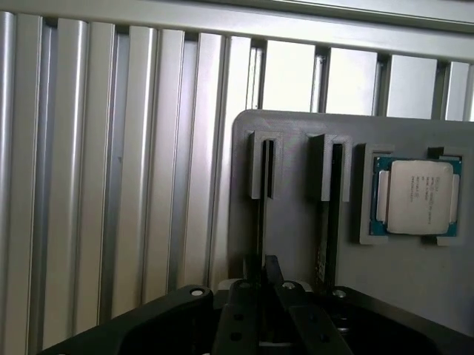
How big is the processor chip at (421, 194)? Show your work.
Physical size ~ 4.2 cm
Opposite edges: (418, 234), (424, 161)
Apparent size = sqrt((424 - 418)**2 + (234 - 161)**2) = 73 px
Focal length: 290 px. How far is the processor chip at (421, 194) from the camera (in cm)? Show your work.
Distance = focal length * physical size / apparent size = 290 * 4.2 / 73 = 16.7 cm
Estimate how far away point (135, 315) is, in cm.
8.7
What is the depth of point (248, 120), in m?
0.169
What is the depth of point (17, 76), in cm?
16.5
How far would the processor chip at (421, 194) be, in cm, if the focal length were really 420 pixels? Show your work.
Distance = focal length * physical size / apparent size = 420 * 4.2 / 73 = 24.2 cm
